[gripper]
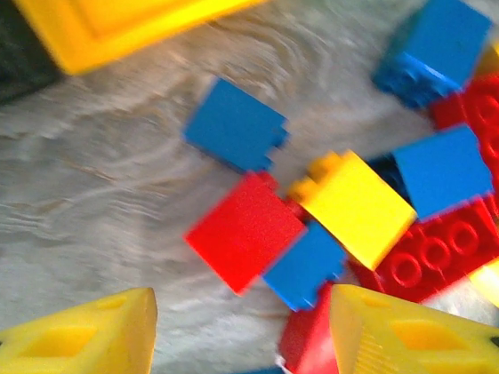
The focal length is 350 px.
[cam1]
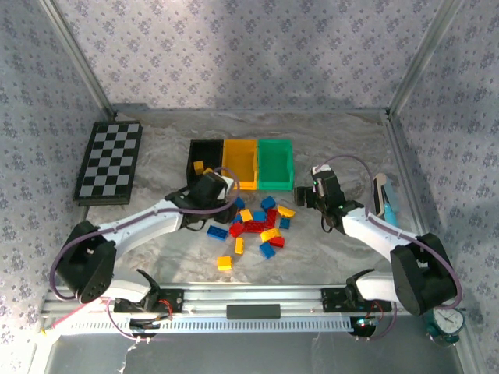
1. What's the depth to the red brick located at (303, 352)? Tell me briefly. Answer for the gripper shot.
Roughly 13.6 cm.
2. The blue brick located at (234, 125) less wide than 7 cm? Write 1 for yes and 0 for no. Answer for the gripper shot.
1
